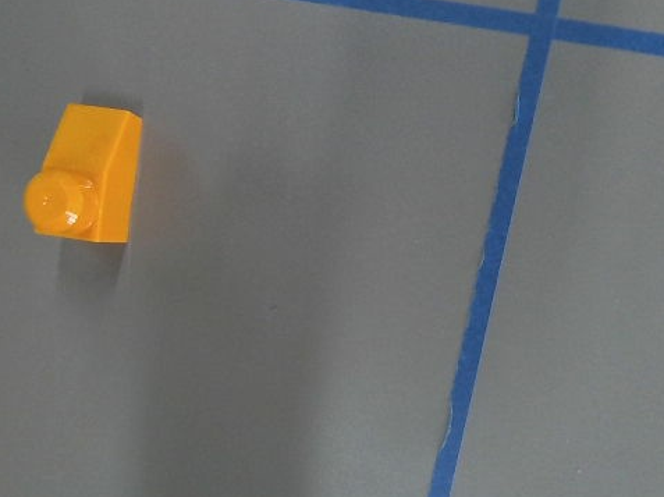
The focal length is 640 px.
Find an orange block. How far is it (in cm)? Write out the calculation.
Location: (80, 195)
Edge pixels: (42, 167), (136, 179)
Size in pixels = √((136 - 42)² + (179 - 167)²) = 95 px
True size ≈ 4.5 cm
Depth = focal length × true size / size in pixels = 640 × 4.5 / 95 = 30.3 cm
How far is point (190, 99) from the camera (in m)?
0.318
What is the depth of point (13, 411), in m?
0.339
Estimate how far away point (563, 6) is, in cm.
29.5
